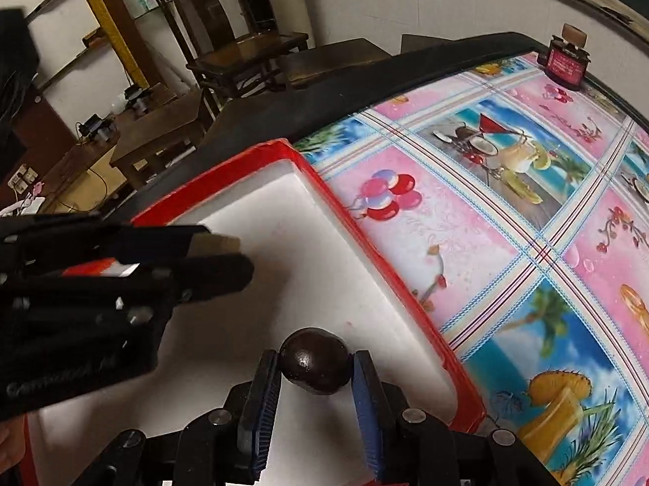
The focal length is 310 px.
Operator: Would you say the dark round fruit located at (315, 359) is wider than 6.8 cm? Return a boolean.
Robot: false
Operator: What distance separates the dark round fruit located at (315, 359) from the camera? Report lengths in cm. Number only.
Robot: 11.1
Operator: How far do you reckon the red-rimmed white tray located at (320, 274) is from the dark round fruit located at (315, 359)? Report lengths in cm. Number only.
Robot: 6.9
